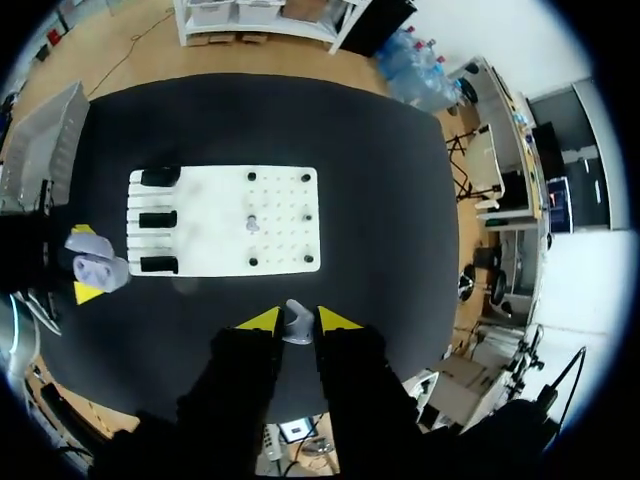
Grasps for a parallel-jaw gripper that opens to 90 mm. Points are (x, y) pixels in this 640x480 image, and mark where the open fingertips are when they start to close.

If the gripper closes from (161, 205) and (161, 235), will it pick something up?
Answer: Yes

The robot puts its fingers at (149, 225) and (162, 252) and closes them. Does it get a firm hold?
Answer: No

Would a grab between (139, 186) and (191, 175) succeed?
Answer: Yes

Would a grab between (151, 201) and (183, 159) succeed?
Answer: Yes

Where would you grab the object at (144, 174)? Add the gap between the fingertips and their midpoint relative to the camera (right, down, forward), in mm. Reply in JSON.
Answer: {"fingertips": [[162, 195], [166, 164]], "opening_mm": 47, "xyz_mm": [-202, -76, 243]}

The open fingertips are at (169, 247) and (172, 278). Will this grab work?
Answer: Yes

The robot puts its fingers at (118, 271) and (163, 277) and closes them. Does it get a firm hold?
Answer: No

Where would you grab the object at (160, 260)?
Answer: [[162, 248], [164, 278]]

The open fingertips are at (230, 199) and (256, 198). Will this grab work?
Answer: No

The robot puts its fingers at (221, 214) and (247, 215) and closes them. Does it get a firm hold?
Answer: No

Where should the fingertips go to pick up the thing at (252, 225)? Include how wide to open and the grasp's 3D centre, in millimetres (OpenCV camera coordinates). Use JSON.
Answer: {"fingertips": [[238, 223], [265, 223]], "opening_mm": 37, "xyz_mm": [-75, -13, 281]}

